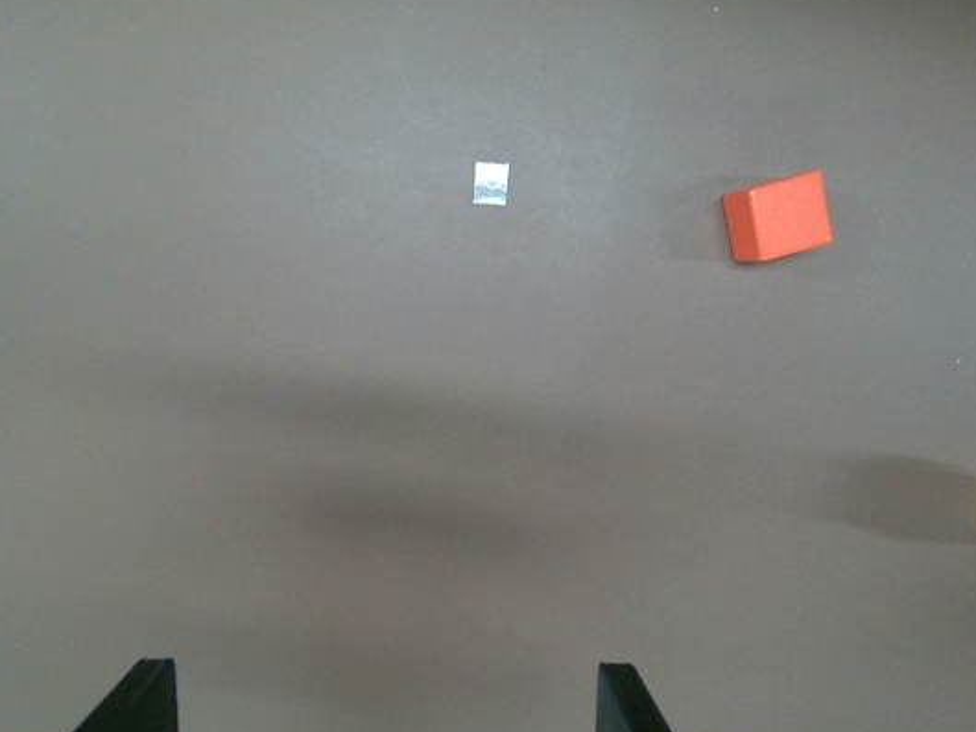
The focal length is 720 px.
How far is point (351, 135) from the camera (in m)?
0.510
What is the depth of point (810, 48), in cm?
49.2
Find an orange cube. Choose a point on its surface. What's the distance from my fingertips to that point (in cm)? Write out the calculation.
Where the fingertips would meet: pixel (388, 678), depth ≈ 16.4 cm
Orange cube: pixel (777, 214), depth ≈ 46.8 cm
Forward = object depth - fingertip depth = 46.8 - 16.4 = 30.4 cm
Right of the fingertips ≈ 23.7 cm
Down from the fingertips ≈ -19.0 cm
Straight-line distance = sqrt(forward^2 + right^2 + down^2) = sqrt(30.4^2 + 23.7^2 + (-19.0)^2) = 43.0 cm
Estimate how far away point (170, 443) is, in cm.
56.1
